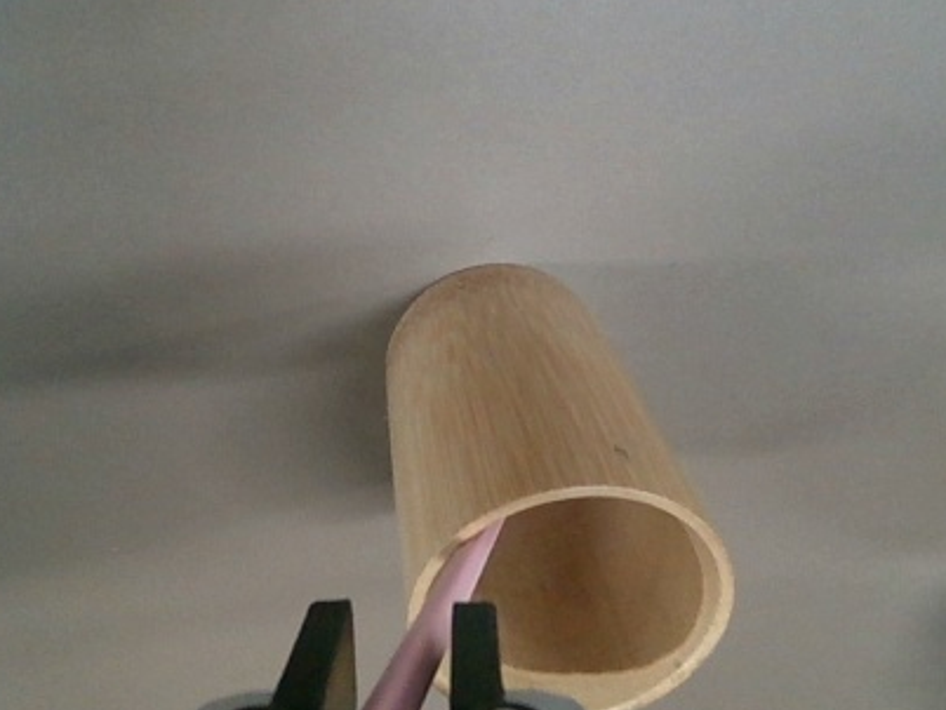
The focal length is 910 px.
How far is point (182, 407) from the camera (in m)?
0.324
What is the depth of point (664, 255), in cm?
31.9
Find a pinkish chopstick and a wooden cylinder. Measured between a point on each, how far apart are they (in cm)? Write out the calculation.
Pinkish chopstick: at (394, 706), depth ≈ 15.5 cm
Wooden cylinder: at (523, 429), depth ≈ 22.6 cm
Gap in the image plane ≈ 4.7 cm
Depth gap = 22.6 - 15.5 = 7.1 cm
Straight-line distance = √(gap in the image plane² + depth gap²) = √(4.7² + 7.1²) = 8.5 cm
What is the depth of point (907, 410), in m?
0.365
